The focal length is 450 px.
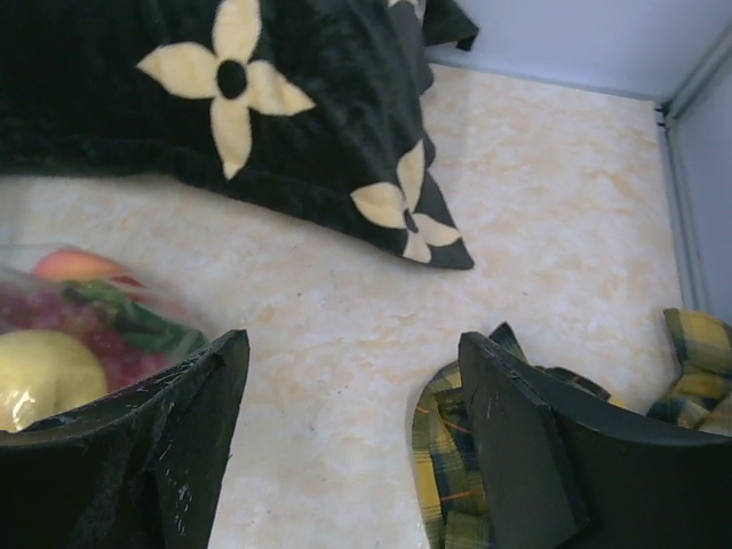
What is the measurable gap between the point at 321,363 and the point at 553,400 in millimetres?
356

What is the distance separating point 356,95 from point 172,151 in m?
0.191

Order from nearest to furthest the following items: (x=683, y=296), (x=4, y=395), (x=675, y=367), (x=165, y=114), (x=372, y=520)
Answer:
(x=4, y=395)
(x=372, y=520)
(x=165, y=114)
(x=675, y=367)
(x=683, y=296)

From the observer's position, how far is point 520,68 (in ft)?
2.120

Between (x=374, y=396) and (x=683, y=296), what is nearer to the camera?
(x=374, y=396)

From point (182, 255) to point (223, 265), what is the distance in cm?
4.7

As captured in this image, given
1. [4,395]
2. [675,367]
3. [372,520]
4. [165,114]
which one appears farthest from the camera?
[675,367]

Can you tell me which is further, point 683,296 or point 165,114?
point 683,296

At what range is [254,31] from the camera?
39.1cm

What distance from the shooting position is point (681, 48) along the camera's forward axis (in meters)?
0.591

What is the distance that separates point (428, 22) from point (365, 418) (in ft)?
1.661

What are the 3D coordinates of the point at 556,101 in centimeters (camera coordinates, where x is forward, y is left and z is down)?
(62.0, -26.6, -24.7)

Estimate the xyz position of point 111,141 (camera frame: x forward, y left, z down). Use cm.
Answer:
(44.0, 25.2, -13.6)

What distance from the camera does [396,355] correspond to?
1.432 ft

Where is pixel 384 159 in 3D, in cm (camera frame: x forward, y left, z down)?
(41.8, -1.8, -11.1)

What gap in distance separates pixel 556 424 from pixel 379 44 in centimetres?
42.5

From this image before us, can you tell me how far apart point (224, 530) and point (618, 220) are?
0.523 m

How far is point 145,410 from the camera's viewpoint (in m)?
0.083

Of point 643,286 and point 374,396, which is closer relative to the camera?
point 374,396

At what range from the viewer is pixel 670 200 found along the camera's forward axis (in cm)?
54.7

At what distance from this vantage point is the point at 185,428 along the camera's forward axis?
93 millimetres

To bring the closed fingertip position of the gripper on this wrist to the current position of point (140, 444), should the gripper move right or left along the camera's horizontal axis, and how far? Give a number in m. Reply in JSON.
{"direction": "left", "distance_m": 0.034}

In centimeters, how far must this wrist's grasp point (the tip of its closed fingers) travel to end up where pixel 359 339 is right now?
29.7

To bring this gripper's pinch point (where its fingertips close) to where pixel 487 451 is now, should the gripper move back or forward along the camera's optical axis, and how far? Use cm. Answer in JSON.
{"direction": "back", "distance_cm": 3.2}

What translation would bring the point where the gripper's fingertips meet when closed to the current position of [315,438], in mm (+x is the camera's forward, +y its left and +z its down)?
(248, 41, 122)

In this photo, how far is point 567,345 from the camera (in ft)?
1.475

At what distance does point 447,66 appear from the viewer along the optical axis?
0.641m
